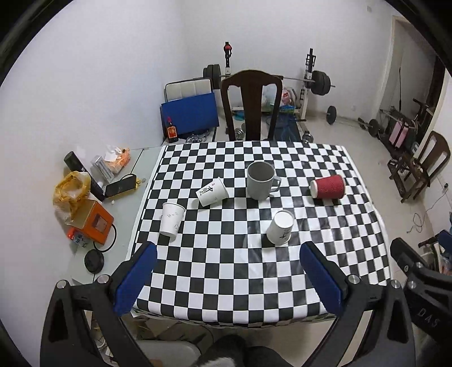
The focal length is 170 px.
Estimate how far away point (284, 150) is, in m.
0.699
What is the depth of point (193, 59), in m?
1.695
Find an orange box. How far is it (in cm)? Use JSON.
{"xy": [93, 221], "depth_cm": 43.4}
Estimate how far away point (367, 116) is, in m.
2.009
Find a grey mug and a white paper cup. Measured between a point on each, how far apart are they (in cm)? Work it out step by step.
Grey mug: at (261, 182), depth ≈ 48.5 cm
White paper cup: at (214, 191), depth ≈ 51.9 cm
Offset in the image plane ≈ 13.8 cm
Depth offset = 51.9 - 48.5 = 3.4 cm
Straight-line distance = sqrt(offset in the image plane^2 + depth offset^2) = sqrt(13.8^2 + 3.4^2) = 14.2 cm
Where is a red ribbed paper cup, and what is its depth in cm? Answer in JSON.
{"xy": [327, 187], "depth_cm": 49.4}
